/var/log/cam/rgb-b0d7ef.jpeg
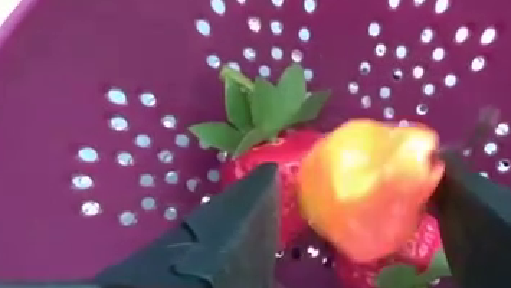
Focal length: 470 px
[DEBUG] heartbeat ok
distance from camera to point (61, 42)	10.0 cm
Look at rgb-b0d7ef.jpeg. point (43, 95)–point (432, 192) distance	8.5 cm
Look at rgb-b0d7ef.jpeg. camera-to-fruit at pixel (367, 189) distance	10.3 cm
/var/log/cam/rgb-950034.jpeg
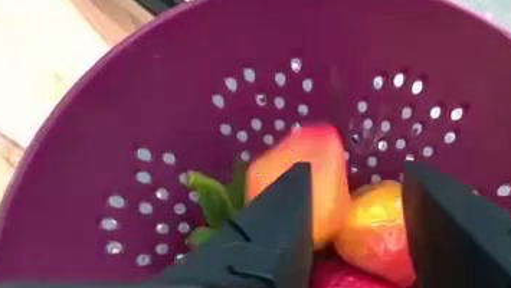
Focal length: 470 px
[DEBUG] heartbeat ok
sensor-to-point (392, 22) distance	13.2 cm
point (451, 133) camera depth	14.9 cm
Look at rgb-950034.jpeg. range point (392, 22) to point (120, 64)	7.6 cm
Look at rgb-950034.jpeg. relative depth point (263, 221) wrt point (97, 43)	-28.3 cm
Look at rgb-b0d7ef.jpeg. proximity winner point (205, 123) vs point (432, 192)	point (432, 192)
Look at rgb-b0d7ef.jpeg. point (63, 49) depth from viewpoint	10.2 cm
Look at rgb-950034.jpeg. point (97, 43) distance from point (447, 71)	28.8 cm
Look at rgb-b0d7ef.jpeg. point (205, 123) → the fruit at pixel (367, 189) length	5.5 cm
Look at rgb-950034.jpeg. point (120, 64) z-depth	12.2 cm
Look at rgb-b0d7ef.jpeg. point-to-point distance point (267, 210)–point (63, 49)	5.4 cm
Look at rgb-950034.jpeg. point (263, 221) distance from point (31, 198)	6.5 cm
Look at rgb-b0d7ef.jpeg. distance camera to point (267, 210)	9.1 cm
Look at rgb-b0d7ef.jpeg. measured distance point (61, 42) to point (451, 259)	9.2 cm
